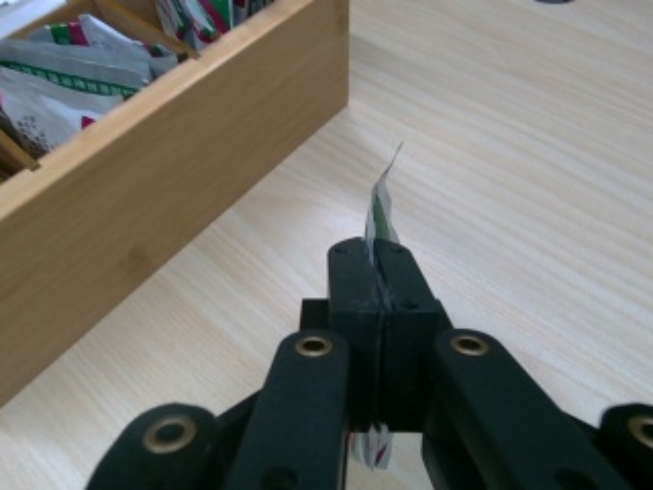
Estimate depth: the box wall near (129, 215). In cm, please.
Maybe 17.2 centimeters.
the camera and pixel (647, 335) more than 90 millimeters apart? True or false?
true
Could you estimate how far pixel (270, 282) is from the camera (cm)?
Around 20.1 centimeters.
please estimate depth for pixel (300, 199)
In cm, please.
I'd say 22.4 centimeters.
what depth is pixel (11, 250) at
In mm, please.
140 millimeters, roughly.
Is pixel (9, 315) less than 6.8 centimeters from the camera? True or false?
false
